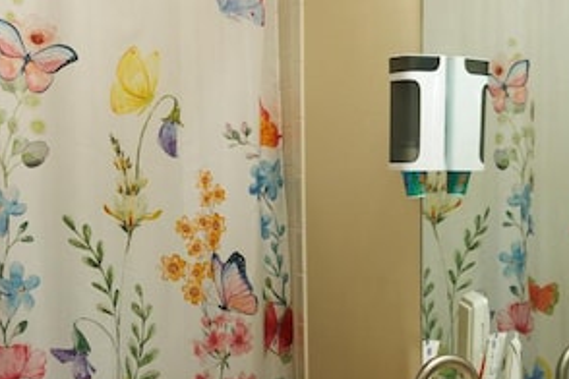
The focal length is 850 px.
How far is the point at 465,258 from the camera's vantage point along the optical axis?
1716 mm

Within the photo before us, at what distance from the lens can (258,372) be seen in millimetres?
2247

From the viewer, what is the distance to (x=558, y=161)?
152 centimetres

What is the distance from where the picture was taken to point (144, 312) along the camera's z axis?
2.11 meters

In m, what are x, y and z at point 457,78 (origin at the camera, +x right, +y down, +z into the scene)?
(0.33, -0.21, 1.62)

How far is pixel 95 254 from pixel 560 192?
1.11 meters

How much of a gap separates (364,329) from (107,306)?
62cm

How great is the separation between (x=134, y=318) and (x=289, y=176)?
0.55 m

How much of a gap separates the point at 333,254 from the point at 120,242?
1.70 feet

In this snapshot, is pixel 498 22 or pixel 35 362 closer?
pixel 498 22

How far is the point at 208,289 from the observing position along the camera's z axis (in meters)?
2.18

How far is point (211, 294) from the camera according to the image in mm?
2179

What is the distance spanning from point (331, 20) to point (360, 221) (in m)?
0.50

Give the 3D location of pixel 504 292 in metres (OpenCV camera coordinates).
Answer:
(0.43, 0.20, 1.63)

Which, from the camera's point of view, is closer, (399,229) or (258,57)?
(399,229)

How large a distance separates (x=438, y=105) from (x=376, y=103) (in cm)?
32

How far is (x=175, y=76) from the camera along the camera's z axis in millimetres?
2150

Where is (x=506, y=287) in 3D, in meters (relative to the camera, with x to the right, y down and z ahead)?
(0.44, 0.19, 1.63)

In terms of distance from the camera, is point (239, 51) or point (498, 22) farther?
point (239, 51)

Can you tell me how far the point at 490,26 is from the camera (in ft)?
5.43

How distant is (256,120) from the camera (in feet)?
7.35
